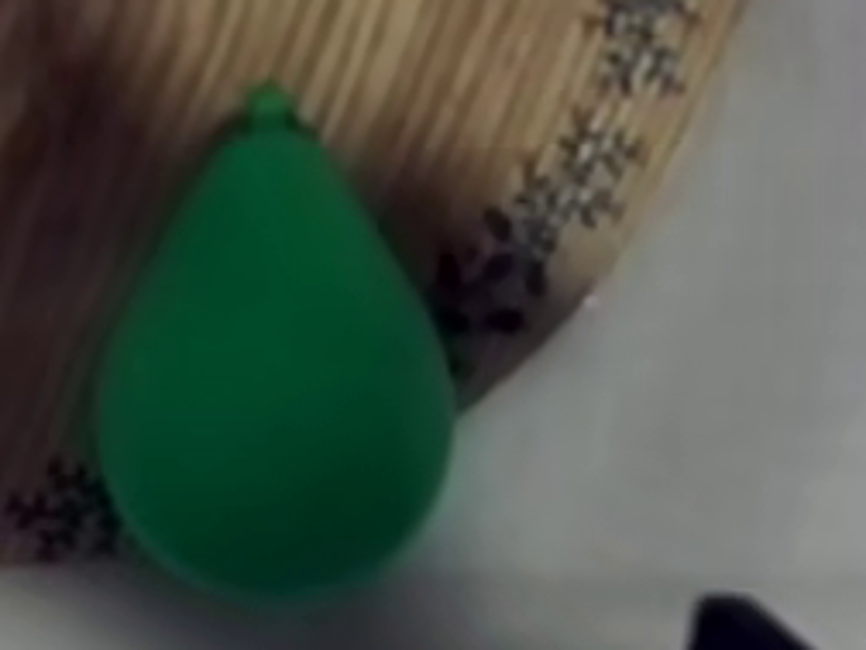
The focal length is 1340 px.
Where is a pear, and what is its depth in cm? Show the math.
Position in the image: (273, 380)
Opposite edges: (175, 572), (380, 230)
Size in pixels = sqrt((380 - 175)**2 + (572 - 230)**2) = 399 px
True size ~ 6.5 cm
Distance from the camera = focal length * true size / size in pixels = 1340 * 6.5 / 399 = 21.8 cm
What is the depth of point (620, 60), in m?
0.246
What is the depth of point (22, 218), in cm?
25.8
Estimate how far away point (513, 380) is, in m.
0.275
